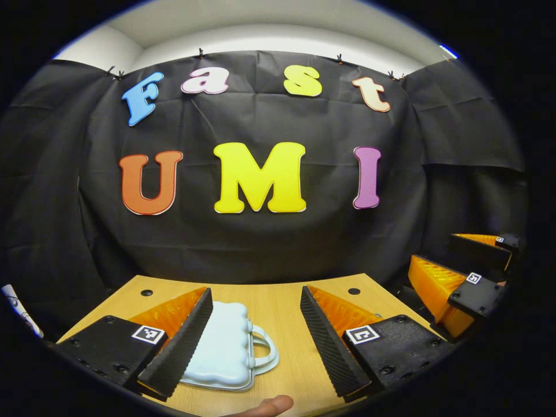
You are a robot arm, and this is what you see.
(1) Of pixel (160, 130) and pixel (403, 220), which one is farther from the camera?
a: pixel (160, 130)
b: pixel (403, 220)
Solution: b: pixel (403, 220)
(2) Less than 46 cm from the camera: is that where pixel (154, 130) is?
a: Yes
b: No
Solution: b: No
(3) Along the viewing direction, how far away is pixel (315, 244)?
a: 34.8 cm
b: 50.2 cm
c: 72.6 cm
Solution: c: 72.6 cm
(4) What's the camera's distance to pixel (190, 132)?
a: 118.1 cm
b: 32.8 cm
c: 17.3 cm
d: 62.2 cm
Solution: d: 62.2 cm
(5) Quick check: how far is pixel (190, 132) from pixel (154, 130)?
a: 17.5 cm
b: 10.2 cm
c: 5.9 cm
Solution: a: 17.5 cm
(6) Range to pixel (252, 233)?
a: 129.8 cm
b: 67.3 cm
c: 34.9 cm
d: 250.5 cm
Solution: b: 67.3 cm
